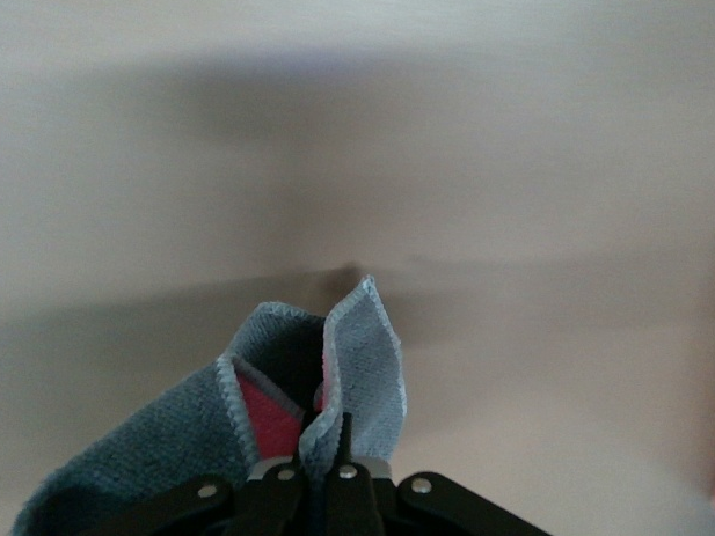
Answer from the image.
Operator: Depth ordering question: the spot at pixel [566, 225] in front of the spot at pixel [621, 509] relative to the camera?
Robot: Yes
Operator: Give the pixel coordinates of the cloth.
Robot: [358, 374]
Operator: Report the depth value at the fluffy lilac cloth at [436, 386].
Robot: Not in view
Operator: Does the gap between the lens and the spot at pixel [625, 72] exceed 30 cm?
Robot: No
